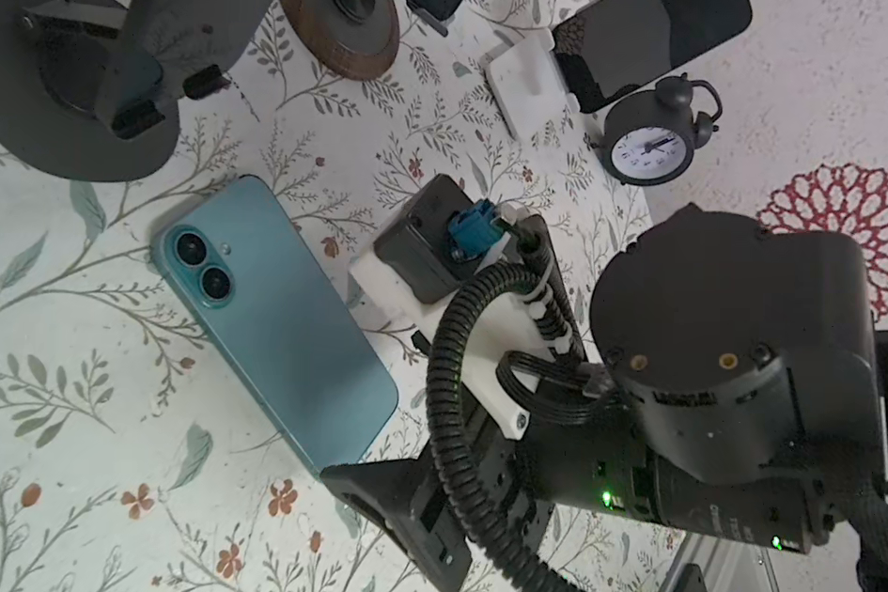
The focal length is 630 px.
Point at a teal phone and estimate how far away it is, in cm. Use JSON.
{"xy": [233, 258], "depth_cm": 31.0}
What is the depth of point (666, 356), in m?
0.17
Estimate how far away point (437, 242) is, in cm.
22.7
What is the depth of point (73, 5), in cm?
25.8
